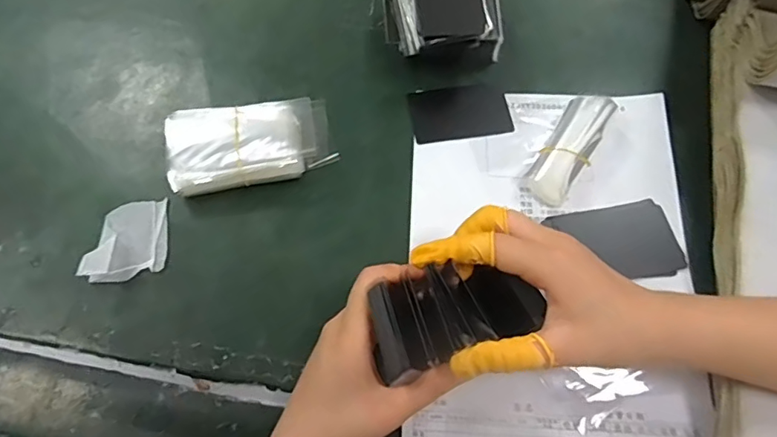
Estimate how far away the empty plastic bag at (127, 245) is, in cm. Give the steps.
Endpoints: (80, 260), (166, 259)
Real size ≈ 6.4 cm
Apparent size = √((166 − 80)² + (260 − 259)²) = 86 px
Focal length ≈ 520 px
Depth = focal length × real size ÷ apparent size = 520 × 6.4 ÷ 86 = 38.7 cm
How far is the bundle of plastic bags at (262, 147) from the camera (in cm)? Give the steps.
Endpoints: (166, 156), (329, 132)
Real size ≈ 13.2 cm
Apparent size = √((329 − 166)² + (156 − 132)²) = 165 px
Depth = focal length × real size ÷ apparent size = 520 × 13.2 ÷ 165 = 41.6 cm
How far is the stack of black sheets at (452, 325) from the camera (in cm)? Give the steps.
Endpoints: (374, 364), (543, 296)
Real size ≈ 10.8 cm
Apparent size = √((543 − 374)² + (364 − 296)²) = 182 px
Depth = focal length × real size ÷ apparent size = 520 × 10.8 ÷ 182 = 30.9 cm
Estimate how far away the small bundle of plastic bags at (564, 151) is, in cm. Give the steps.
Endpoints: (601, 95), (537, 200)
Real size ≈ 9.8 cm
Apparent size = √((601 − 537)² + (200 − 95)²) = 123 px
Depth = focal length × real size ÷ apparent size = 520 × 9.8 ÷ 123 = 41.4 cm
